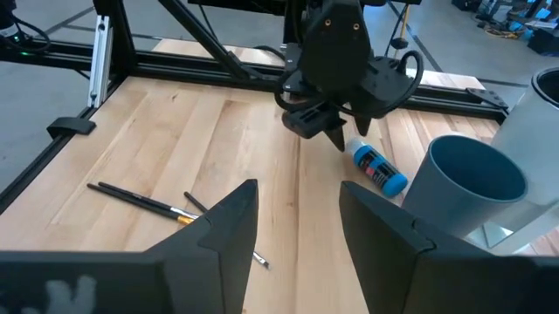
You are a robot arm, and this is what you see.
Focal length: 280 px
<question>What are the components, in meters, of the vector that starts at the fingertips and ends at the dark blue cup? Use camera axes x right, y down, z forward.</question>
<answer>[0.179, -0.014, 0.175]</answer>
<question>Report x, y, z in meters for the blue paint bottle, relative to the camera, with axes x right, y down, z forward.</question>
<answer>[0.144, 0.030, 0.359]</answer>
